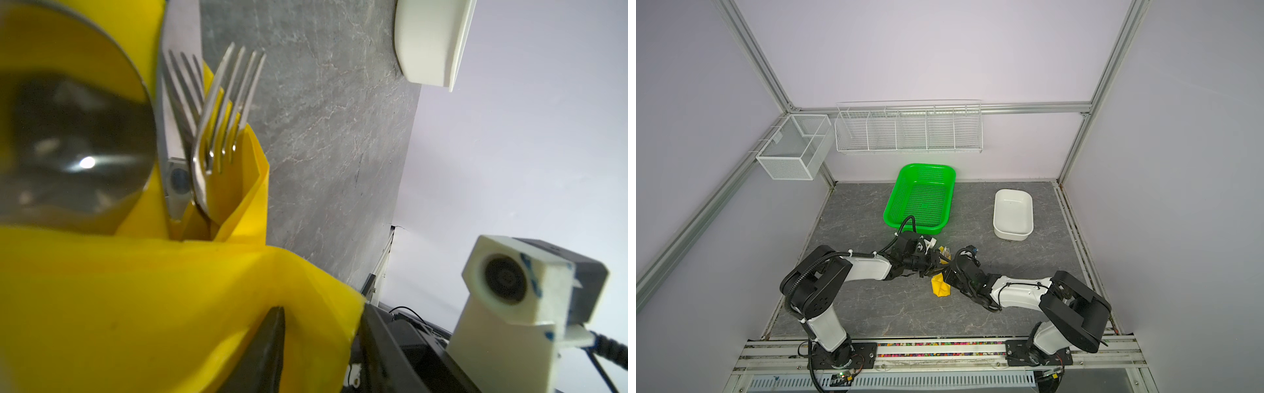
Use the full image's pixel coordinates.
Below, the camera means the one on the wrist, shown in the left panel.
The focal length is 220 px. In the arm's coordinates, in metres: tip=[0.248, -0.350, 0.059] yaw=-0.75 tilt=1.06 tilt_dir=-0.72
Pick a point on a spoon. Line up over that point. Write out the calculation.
Spoon: pixel (71, 143)
Where the gripper would land: (243, 282)
Error right in the picture ≈ -0.040 m
Error up in the picture ≈ 0.075 m
Picture right, in the arm's axes = (cos(yaw), sin(yaw)) = (cos(-0.75), sin(-0.75)) = (0.732, -0.682)
Picture up, in the arm's axes = (-sin(yaw), cos(yaw)) = (0.682, 0.732)
Move = error right * picture right + error up * picture up = -0.040 * (0.732, -0.682) + 0.075 * (0.682, 0.732) = (0.022, 0.082) m
Target = tip + move = (0.248, -0.350) + (0.022, 0.082) = (0.270, -0.268) m
Length of the move = sqrt(0.022^2 + 0.082^2) = 0.085 m
Already lined up (within 0.02 m)? 0.085 >= 0.02, so no
